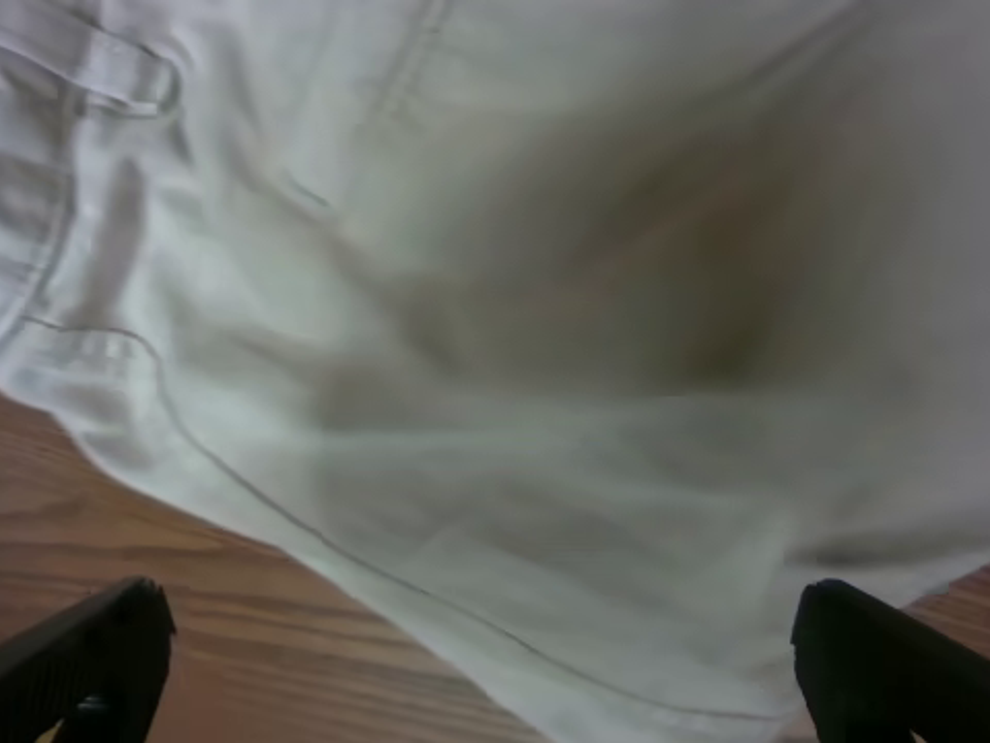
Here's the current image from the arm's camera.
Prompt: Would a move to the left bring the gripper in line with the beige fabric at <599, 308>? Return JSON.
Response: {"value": false}

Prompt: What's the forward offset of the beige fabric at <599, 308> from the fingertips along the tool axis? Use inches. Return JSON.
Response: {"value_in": 4.2}

